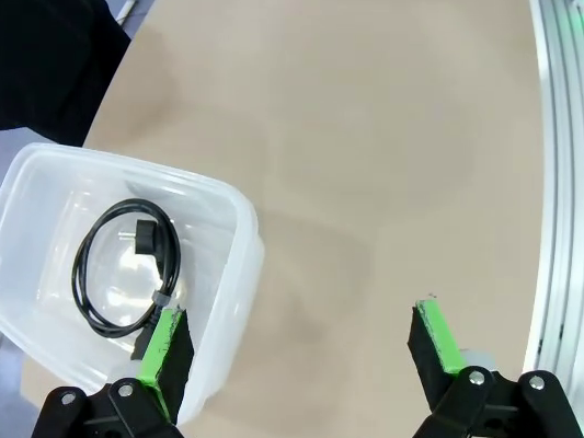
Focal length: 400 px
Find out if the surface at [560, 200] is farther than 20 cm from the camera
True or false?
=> True
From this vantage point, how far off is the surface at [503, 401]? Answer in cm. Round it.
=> 9 cm
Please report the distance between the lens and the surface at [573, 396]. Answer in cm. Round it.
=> 41 cm
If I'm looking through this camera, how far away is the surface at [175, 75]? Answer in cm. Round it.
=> 52 cm
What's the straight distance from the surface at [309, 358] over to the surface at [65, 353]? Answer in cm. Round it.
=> 25 cm
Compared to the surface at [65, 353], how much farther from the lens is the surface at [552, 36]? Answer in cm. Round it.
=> 22 cm
